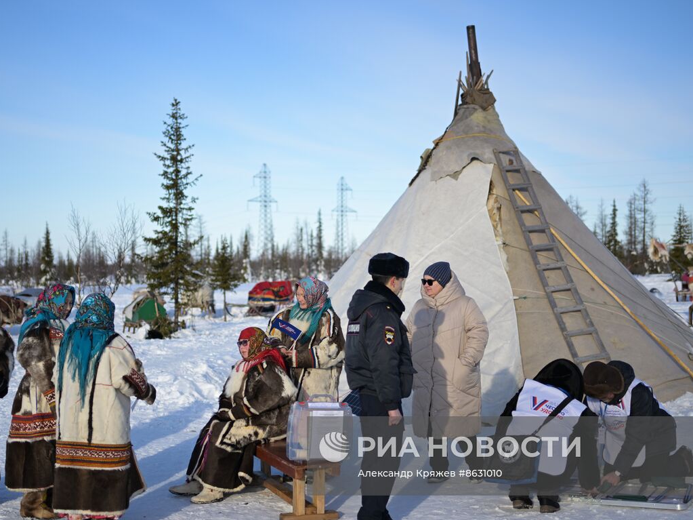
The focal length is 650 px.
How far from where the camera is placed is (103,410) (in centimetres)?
416

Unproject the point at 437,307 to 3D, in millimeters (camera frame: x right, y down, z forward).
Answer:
(801, 418, 5813)

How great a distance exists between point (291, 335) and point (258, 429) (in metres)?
0.83

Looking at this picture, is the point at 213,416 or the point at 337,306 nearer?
the point at 213,416

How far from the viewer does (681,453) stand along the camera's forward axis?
4909 mm

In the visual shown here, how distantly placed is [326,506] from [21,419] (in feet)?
7.68

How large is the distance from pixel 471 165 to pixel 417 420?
4.81m

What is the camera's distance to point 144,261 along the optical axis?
2454 centimetres

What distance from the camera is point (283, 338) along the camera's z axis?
5.48 metres

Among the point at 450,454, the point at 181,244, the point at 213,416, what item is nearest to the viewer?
the point at 213,416

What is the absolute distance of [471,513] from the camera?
15.8 feet

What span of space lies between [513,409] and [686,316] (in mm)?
15912

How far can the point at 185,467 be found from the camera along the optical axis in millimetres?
6076

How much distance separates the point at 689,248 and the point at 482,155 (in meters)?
34.1

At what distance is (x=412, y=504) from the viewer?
16.6 feet

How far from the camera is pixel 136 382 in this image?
4217 mm

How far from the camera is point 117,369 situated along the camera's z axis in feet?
13.8

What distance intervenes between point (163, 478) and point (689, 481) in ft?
14.4

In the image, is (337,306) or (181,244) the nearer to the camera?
(337,306)

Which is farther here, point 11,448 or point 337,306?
point 337,306

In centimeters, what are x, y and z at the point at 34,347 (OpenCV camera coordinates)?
(-226, 63, 459)

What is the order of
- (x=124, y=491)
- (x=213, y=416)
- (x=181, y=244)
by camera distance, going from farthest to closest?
(x=181, y=244), (x=213, y=416), (x=124, y=491)

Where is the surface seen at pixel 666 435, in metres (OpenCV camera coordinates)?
(2.25, 1.23, 4.75)
